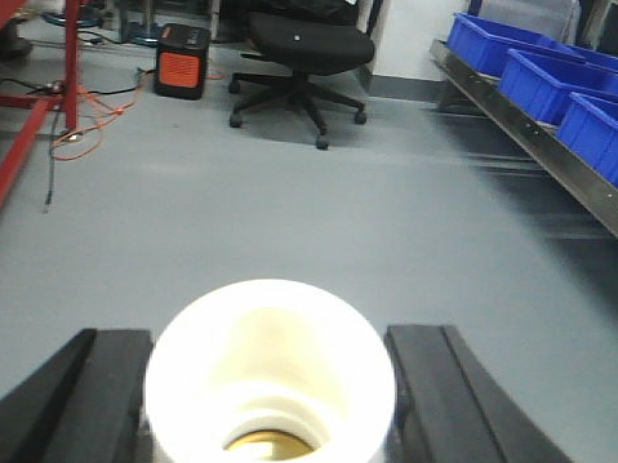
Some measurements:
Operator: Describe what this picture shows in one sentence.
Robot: A white rounded object with a hollow opening sits between dark gripper fingers in the foreground, with a grey floor, a black office chair, an orange and black device and blue bins on a metal surface behind it.
Operator: I'd like the distance from the camera to the point at (269, 382). [meters] Answer in a sentence.
Robot: The distance between the lens and the point at (269, 382) is 0.11 m.
Operator: Which would the camera see as farther away: point (241, 67) or point (412, 169)? Answer in a sentence.
Robot: In terms of distance to the camera, between point (241, 67) and point (412, 169) the larger belongs to point (241, 67).
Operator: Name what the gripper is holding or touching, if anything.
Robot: A white rounded object with an opening
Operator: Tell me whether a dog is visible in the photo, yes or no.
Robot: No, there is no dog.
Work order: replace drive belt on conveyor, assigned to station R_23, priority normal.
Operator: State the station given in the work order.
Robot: R_23
